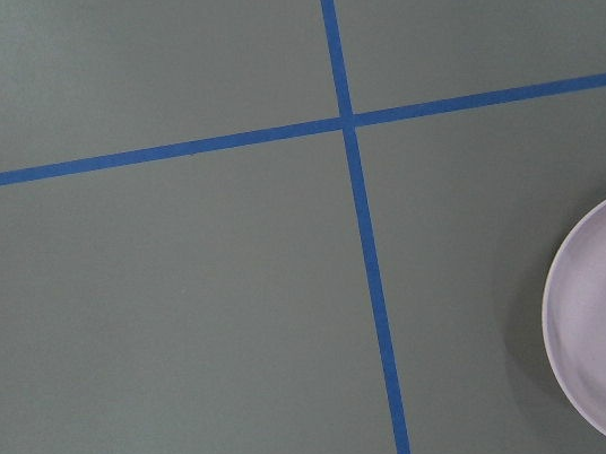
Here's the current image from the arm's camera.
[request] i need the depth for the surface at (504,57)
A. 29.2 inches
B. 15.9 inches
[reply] B.
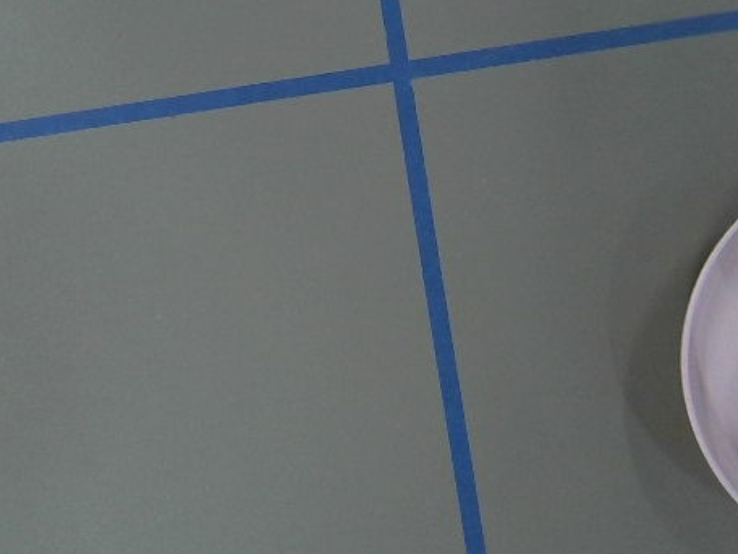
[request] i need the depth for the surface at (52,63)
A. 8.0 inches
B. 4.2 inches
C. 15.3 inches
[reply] C.
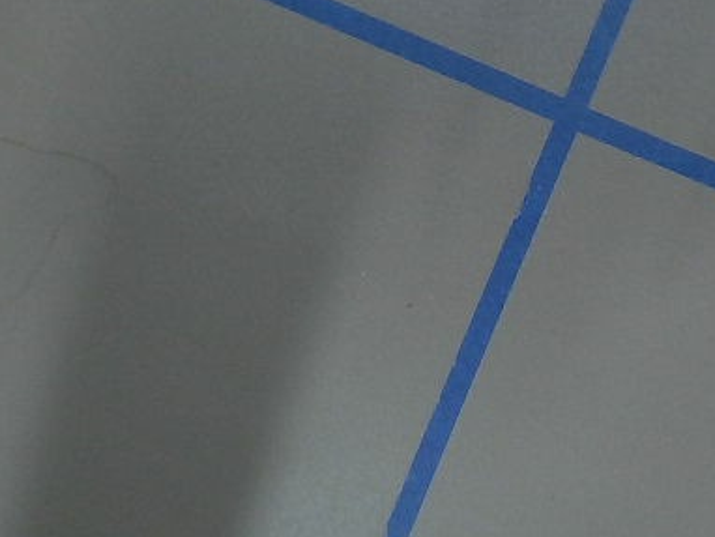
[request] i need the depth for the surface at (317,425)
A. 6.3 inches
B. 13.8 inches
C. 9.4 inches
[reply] B.
